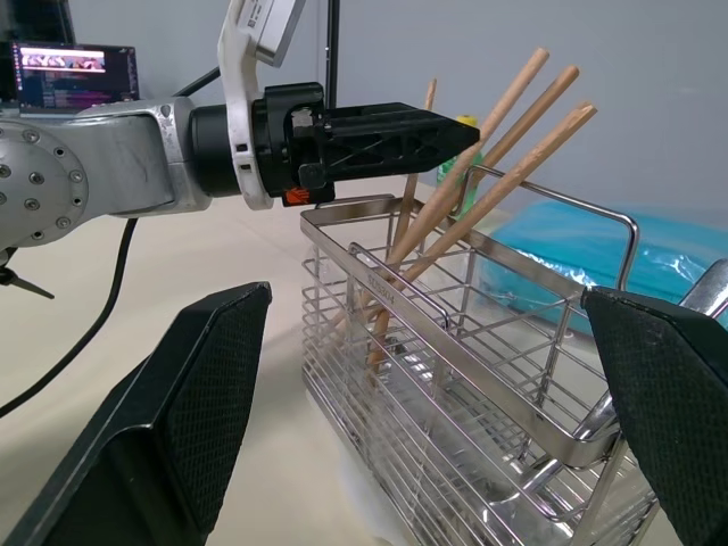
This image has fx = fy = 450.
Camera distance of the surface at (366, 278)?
It's about 20.7 cm away.
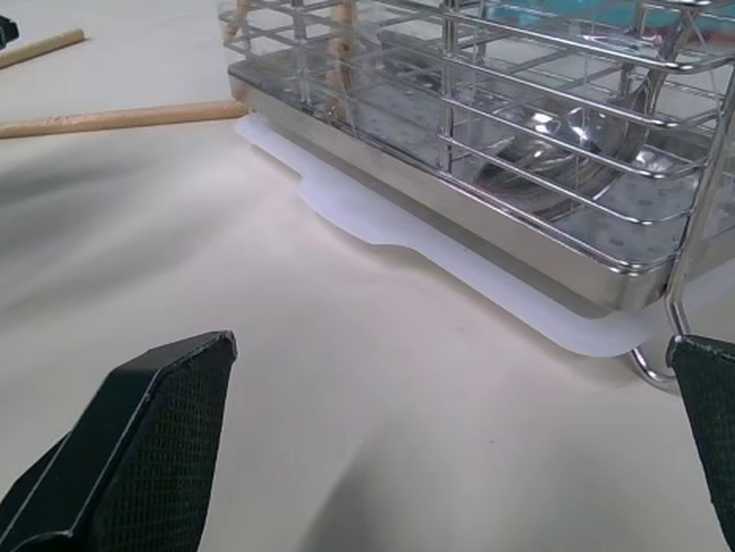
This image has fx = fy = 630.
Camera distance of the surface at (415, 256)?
It's about 19.3 cm away.
